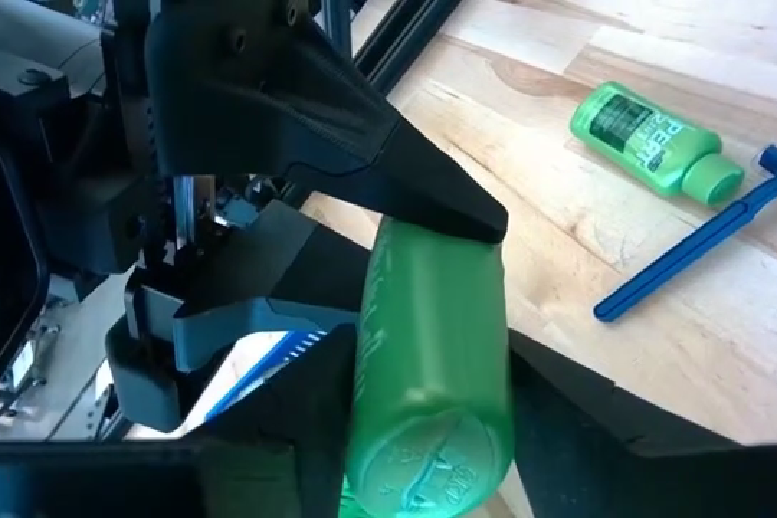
**Question:** For a two-finger grasp, how wide is the green bottle located at column 658, row 144? Use mm.
**Answer:** 37

**Question:** depth of the green bottle located at column 658, row 144
Use mm.
**Answer:** 243

**Question:** Longest side of the green bottle located at column 658, row 144 — how long? Use mm.
**Answer:** 98

